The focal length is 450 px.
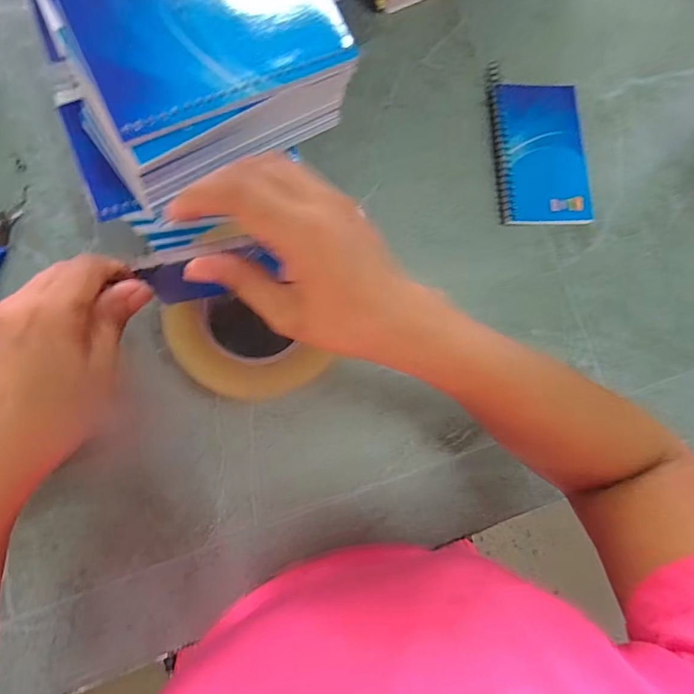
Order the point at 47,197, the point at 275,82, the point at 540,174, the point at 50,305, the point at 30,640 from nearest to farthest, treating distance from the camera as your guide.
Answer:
the point at 50,305
the point at 275,82
the point at 30,640
the point at 47,197
the point at 540,174

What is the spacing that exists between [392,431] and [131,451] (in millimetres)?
209

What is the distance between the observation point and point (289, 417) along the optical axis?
0.364 meters

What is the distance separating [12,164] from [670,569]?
514 millimetres

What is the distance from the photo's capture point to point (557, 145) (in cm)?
43.6

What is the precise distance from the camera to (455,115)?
437 mm

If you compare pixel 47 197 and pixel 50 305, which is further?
pixel 47 197

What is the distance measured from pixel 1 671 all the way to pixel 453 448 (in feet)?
1.249

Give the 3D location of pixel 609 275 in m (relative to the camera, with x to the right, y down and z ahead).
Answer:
(0.236, -0.063, 0.437)

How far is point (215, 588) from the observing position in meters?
0.338

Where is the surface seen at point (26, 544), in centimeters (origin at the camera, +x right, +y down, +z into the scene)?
(-24.2, 14.9, 31.8)

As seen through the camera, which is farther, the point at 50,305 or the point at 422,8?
the point at 422,8

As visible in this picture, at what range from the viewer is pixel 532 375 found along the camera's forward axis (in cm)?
26.3

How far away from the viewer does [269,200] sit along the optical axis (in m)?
0.178

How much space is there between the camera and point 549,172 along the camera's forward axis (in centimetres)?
43.2

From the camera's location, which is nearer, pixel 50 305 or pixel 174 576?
pixel 50 305

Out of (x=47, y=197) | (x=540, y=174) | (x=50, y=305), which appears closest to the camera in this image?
(x=50, y=305)

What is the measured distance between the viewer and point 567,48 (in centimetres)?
46.9

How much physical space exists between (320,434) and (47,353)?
0.219 meters

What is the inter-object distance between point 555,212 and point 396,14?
0.783 ft

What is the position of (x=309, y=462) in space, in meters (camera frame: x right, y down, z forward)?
(-0.032, 0.095, 0.365)

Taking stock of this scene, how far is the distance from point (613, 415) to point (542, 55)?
1.182ft

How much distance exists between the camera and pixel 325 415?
36.9cm
